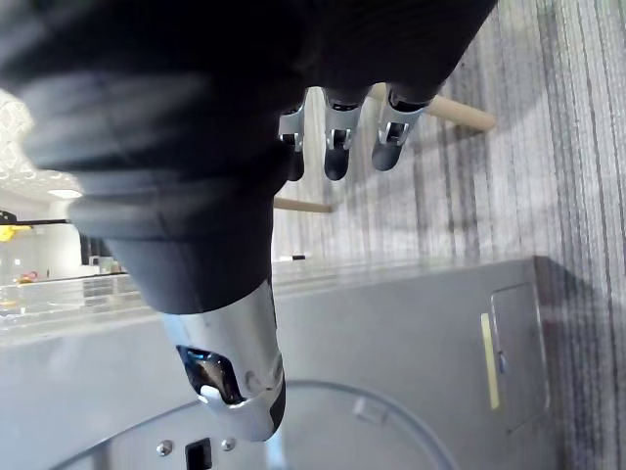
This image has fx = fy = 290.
How far back from the lens is the surface at (481,225) (meters)? Use a full sentence. The range from the camera to the surface at (481,225) is 0.44m.
how far is it the surface at (481,225) to the surface at (152,388)
(Unit: meters) Use a full sentence. The distance of the surface at (481,225) from the surface at (152,388) is about 0.46m.
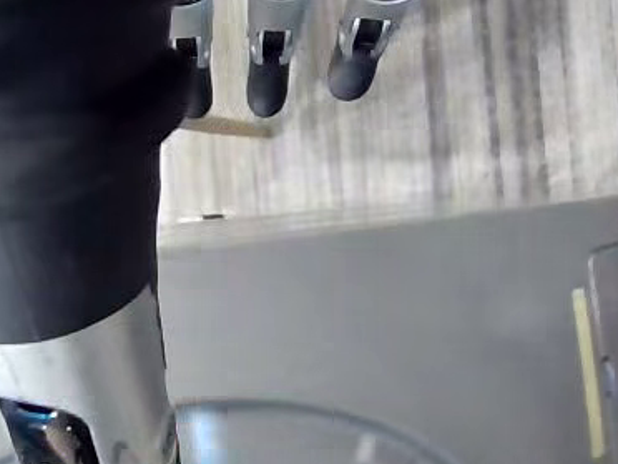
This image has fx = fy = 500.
How far back from the lens is the surface at (585,153) (meters)? Use a full sentence. The range from the camera to the surface at (585,153) is 0.44m.
how far is it the surface at (487,185) to the surface at (183,293)
(Unit: meters) Use a full sentence. The distance of the surface at (487,185) from the surface at (183,293) is about 0.40m.
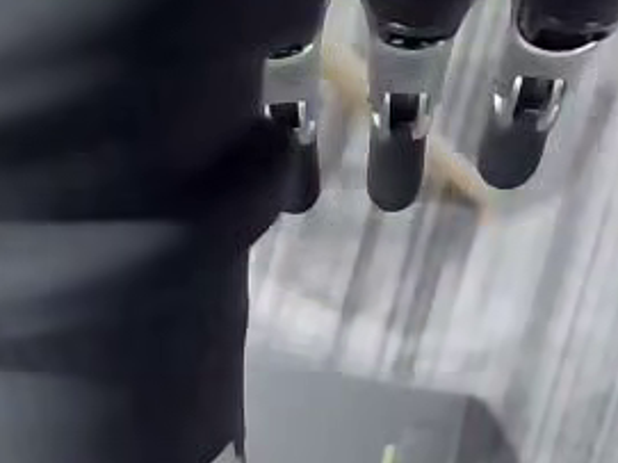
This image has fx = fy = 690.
How far back from the lens is the surface at (377,92) (meters)? Use a full sentence. The range from the camera to the surface at (377,92) is 0.17m.
how far is it the surface at (318,295) to the surface at (92,3)
(Unit: meters) Use a full sentence. The distance of the surface at (318,295) from the surface at (92,3) is about 0.74m.
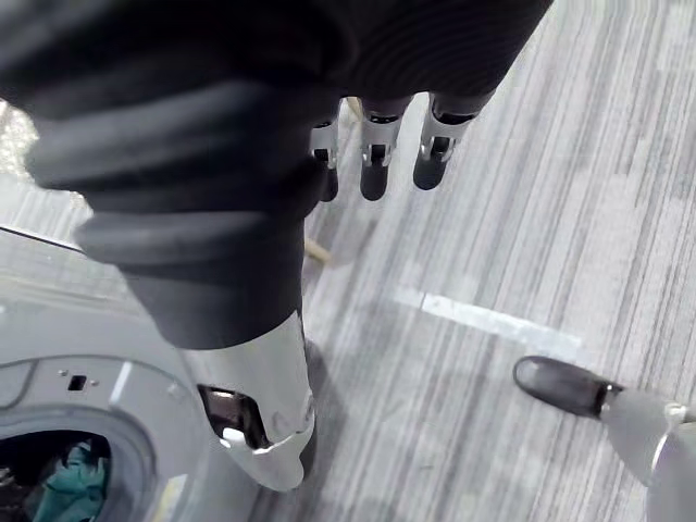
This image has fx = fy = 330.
How far back from the lens is the surface at (308,325) (meters)? Use a full sentence. The range from the camera to the surface at (308,325) is 0.74m.
how far is it the surface at (308,325) to the surface at (514,364)
(Unit: meters) Use a full sentence. The distance of the surface at (308,325) from the surface at (514,364) is about 0.42m.
